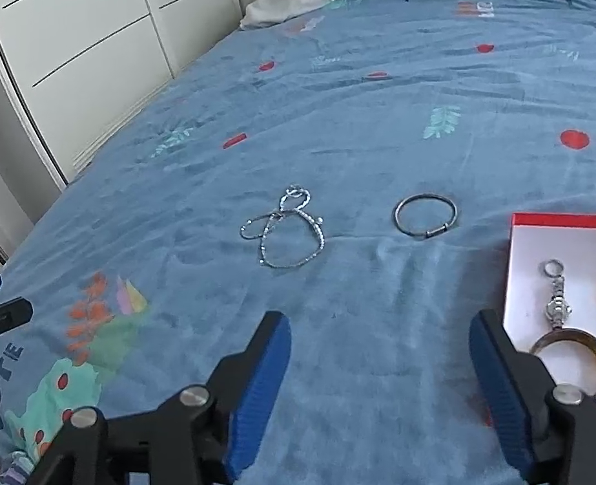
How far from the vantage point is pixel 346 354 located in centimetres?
33.8

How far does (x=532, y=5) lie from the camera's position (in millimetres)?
888

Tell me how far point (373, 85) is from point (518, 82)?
0.271 m

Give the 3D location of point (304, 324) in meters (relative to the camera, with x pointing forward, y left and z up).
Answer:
(0.376, -0.005, -0.079)

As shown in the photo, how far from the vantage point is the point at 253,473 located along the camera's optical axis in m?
0.292

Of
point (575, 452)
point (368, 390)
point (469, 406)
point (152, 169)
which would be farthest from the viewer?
point (152, 169)

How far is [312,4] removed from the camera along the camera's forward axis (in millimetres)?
1278

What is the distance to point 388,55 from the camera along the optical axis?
0.797 m

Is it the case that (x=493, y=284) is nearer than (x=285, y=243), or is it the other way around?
(x=493, y=284)

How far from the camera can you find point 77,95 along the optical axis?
3.907ft

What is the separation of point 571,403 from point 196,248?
0.486 meters

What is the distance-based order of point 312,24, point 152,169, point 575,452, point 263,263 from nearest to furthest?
point 575,452 < point 263,263 < point 152,169 < point 312,24

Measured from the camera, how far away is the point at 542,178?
1.338ft

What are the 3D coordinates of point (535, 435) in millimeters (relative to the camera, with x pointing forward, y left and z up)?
(61, -44, -39)

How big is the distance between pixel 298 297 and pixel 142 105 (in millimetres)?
1392

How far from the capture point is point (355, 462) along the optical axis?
0.272m

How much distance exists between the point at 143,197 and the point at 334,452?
0.531 m

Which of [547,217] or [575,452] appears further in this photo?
[547,217]

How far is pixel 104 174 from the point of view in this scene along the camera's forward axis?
81.0 cm

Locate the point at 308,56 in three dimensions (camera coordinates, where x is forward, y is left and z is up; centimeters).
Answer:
(92.8, -1.2, 46.6)

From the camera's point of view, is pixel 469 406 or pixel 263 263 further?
pixel 263 263

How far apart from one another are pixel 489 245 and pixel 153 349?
1.251 ft

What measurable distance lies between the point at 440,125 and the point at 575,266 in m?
0.314
